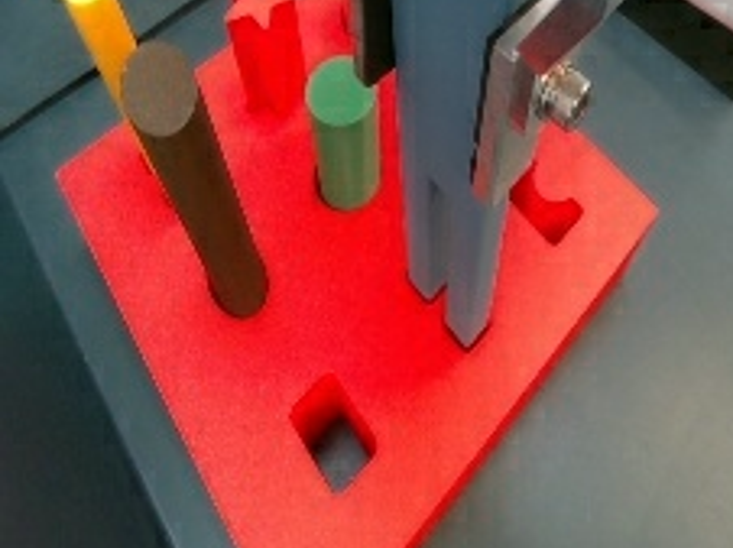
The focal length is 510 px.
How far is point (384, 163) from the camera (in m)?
0.28
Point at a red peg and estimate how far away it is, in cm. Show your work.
Pixel: (264, 27)
Endpoints: (234, 54), (300, 35)
Size in the image = √((300 - 234)² + (54 - 35)²) = 69 px
Actual size ≈ 3.5 cm
Depth = focal length · actual size / size in the image = 510 · 3.5 / 69 = 25.9 cm
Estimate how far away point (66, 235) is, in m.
0.32
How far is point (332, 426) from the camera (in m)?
0.27
